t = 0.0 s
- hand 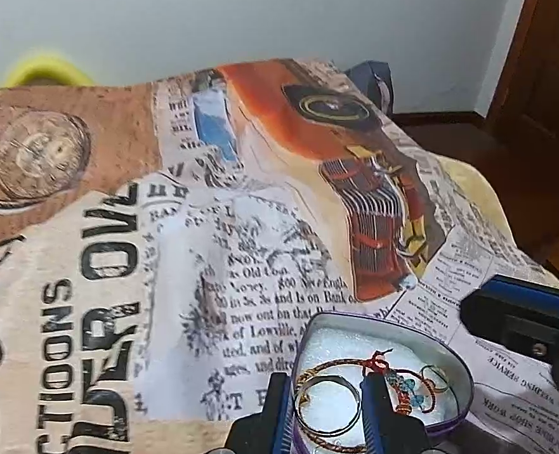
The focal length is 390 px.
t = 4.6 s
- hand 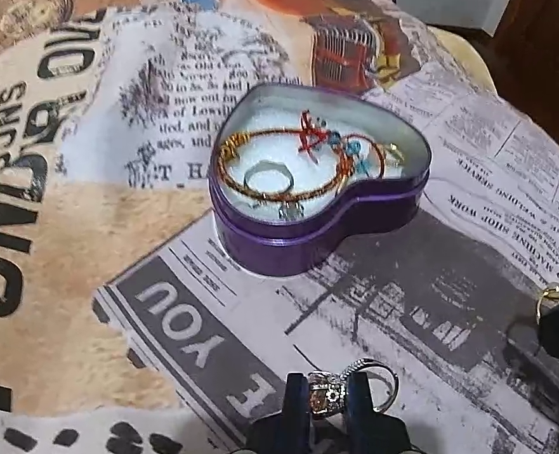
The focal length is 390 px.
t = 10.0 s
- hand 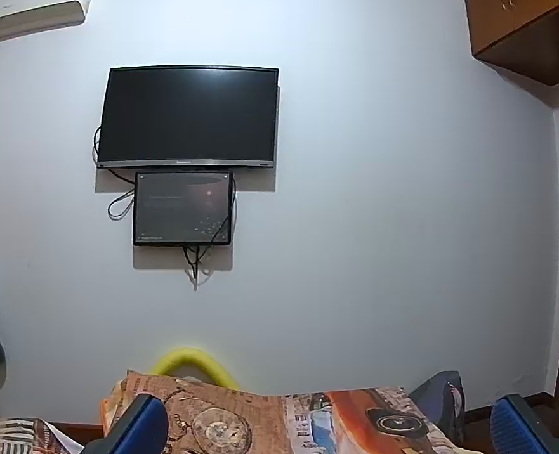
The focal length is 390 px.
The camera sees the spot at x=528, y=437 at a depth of 73 millimetres.
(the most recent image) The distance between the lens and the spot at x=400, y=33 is 1744 millimetres.
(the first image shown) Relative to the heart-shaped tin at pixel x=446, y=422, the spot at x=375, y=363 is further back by 39 millimetres.
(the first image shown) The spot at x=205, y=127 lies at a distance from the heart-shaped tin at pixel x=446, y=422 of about 502 millimetres.
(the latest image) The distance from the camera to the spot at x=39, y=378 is 1398 millimetres.
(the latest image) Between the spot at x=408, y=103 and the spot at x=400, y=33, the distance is 400 millimetres.
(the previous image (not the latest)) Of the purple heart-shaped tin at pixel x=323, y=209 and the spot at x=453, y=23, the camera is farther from the spot at x=453, y=23.
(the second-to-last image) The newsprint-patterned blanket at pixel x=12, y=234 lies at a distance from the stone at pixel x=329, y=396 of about 144 millimetres.
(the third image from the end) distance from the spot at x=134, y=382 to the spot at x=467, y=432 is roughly 186 millimetres
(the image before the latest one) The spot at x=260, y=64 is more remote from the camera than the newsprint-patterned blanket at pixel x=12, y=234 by 102 millimetres.
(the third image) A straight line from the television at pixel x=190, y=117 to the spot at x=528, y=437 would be 1567 millimetres long.
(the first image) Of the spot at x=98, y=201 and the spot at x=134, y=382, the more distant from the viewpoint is the spot at x=98, y=201.
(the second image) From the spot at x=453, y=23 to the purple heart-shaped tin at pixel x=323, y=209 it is 2083 millimetres.
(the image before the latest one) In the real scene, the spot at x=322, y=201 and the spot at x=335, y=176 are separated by 18 millimetres, point to point.
